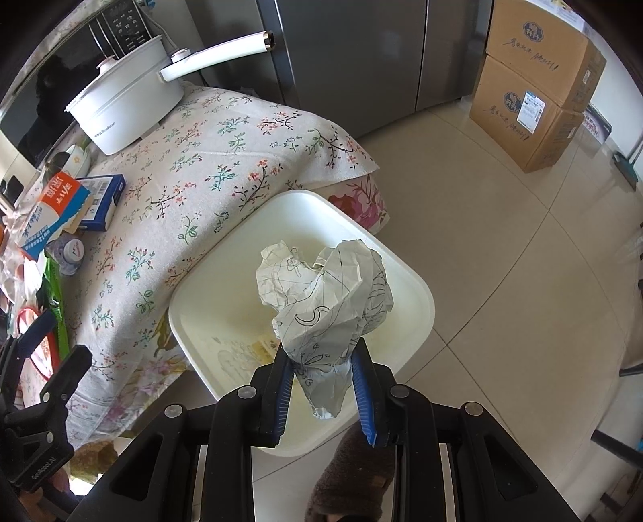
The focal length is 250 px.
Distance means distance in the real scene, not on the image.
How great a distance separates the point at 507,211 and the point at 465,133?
1.105ft

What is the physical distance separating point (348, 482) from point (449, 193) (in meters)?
0.681

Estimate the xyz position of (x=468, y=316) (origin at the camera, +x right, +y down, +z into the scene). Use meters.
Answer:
(0.307, 0.072, 0.457)

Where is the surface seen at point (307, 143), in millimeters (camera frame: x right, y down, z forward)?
(-17, -150, 237)

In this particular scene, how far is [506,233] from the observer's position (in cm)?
50.7

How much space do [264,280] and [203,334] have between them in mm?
192

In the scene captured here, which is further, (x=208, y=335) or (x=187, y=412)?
(x=208, y=335)

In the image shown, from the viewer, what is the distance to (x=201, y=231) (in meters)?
0.212

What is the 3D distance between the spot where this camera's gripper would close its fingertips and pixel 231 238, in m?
0.179

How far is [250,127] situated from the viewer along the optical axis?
0.261 m

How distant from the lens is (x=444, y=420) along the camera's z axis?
0.215ft

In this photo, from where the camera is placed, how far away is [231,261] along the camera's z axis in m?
0.278

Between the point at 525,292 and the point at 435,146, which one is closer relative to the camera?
the point at 525,292

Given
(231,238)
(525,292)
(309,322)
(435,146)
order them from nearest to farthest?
(309,322) < (231,238) < (525,292) < (435,146)

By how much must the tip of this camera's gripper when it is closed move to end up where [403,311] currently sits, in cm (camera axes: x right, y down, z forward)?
(8.8, -0.4, 13.4)

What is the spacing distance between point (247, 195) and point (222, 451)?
224 mm

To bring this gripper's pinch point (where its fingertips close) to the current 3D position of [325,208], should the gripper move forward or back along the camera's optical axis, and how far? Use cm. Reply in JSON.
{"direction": "forward", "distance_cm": 13.2}

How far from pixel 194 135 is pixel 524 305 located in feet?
2.418

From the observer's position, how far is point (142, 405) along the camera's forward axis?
0.290m

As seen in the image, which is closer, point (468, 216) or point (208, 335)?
point (208, 335)

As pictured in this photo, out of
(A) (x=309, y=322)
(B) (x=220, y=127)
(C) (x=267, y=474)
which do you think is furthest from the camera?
(C) (x=267, y=474)

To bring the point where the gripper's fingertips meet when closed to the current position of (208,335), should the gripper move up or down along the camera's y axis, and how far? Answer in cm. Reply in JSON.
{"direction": "down", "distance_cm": 3.1}

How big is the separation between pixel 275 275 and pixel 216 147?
0.234m

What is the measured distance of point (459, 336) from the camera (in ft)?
1.465

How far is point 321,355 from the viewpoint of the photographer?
0.106 m

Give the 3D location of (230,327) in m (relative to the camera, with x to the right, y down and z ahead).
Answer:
(-0.137, 0.065, 0.342)

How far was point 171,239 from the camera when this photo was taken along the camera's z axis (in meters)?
0.210
